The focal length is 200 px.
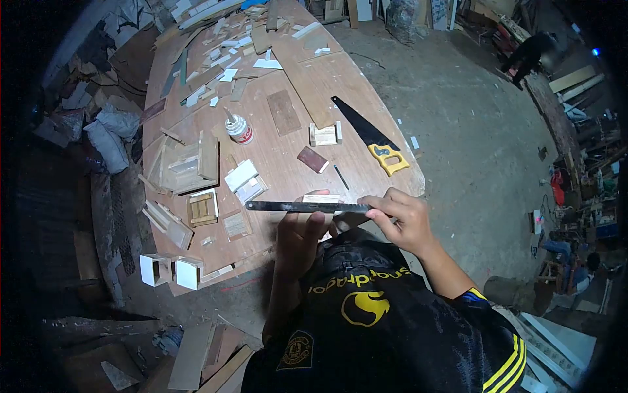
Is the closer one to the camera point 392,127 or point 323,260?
point 323,260

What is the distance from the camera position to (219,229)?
0.691 metres

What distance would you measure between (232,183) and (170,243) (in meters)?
0.392

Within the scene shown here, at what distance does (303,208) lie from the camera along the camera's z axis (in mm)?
257

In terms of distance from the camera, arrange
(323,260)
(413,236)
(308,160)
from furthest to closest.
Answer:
(308,160)
(323,260)
(413,236)

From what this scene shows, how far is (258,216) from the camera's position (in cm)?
71.0

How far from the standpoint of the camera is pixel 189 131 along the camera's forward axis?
0.771 metres

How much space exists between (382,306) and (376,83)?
1.864 m

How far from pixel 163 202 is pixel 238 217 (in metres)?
0.439

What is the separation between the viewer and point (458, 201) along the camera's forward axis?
5.054 feet

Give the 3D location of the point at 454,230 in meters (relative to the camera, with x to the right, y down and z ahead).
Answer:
(1.148, 0.239, 1.503)

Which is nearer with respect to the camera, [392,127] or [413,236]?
[413,236]

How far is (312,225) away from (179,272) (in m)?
0.685

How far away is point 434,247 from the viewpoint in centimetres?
30.7

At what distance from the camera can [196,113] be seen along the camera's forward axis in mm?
773

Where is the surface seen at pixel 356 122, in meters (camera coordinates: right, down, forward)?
(0.126, -0.323, 0.754)

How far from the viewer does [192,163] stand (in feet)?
2.135

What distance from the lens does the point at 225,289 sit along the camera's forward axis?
4.386 feet

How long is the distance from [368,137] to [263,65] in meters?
0.644

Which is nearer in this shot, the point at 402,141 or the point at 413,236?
the point at 413,236

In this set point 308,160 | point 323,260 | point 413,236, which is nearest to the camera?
point 413,236

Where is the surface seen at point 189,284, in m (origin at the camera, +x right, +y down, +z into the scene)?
(-0.510, 0.306, 0.589)

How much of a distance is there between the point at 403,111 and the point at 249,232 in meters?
1.619
